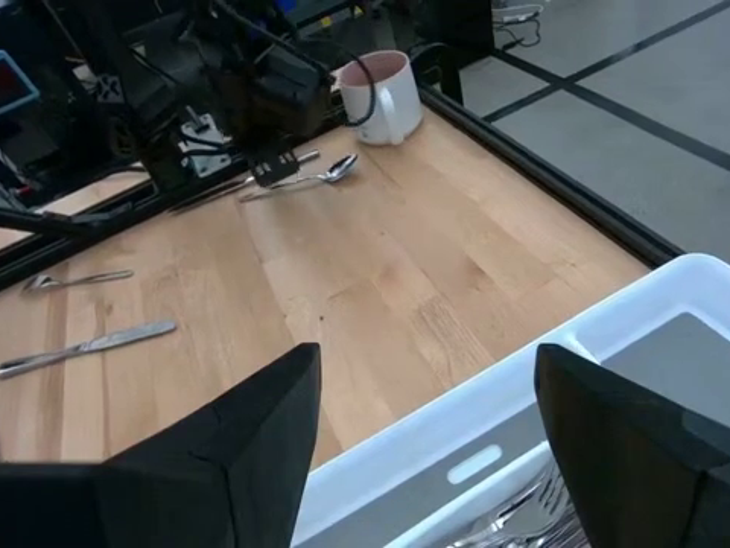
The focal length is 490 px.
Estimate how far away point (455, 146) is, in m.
0.617
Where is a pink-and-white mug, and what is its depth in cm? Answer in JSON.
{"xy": [379, 95], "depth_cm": 59.6}
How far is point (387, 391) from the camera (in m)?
0.403
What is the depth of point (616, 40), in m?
2.423
